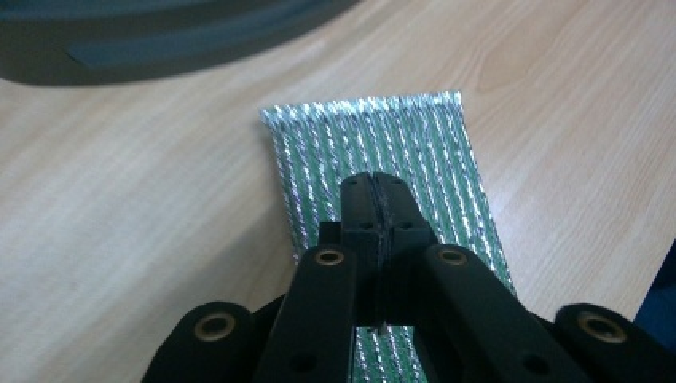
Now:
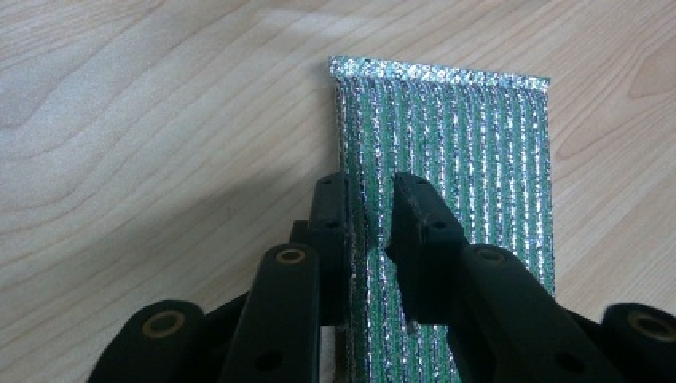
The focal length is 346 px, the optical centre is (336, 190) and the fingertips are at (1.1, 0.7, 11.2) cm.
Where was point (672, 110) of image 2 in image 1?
[530, 94]
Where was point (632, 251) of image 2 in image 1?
[529, 236]
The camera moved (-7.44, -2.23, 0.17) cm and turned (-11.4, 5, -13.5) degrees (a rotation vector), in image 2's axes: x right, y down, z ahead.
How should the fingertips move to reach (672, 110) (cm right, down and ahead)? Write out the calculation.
Match in image 1: (530, 94)
Lens distortion: small
Without the rotation = (530, 94) rotated by (11.4, -5, 13.5) degrees = (528, 69)
Shift in x = 528 - 672 = -144 px
Pixels from centre = 528 - 336 = 192 px
Depth = (focal length * move right - pixels from centre * move ahead) / shift = (346 * (-7.44) - 192 * 0.17) / (-144) = (-2574.24 - 32.64) / (-144) = -2606.88 / (-144) = 18.1 cm
Right of the camera = (x - centre x) * depth / focal length = (672 - 336) * 18.1 / 346 = 17.6 cm
Down from the camera = (y - centre y) * depth / focal length = (110 - 190) * 18.1 / 346 = -4.2 cm
Offset = (right, down, depth) - fingertips = (17.6, -4.2, 18.1) - (1.1, 0.7, 11.2) = (16.5, -4.9, 6.9) cm
Between the fingers? no
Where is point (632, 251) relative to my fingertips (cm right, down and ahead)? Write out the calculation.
Match in image 1: (529, 236)
Lens distortion: small
Without the rotation = (529, 236) rotated by (11.4, -5, 13.5) degrees = (481, 205)
Shift in x = 481 - 632 = -151 px
Pixels from centre = 481 - 336 = 145 px
Depth = (focal length * move right - pixels from centre * move ahead) / shift = (346 * (-7.44) - 145 * 0.17) / (-151) = (-2574.24 - 24.65) / (-151) = -2598.89 / (-151) = 17.2 cm
Right of the camera ~ 14.9 cm
Down from the camera ~ 3.0 cm
Offset = (right, down, depth) - fingertips = (14.9, 3.0, 17.2) - (1.1, 0.7, 11.2) = (13.8, 2.3, 6.0) cm
Between the fingers? no
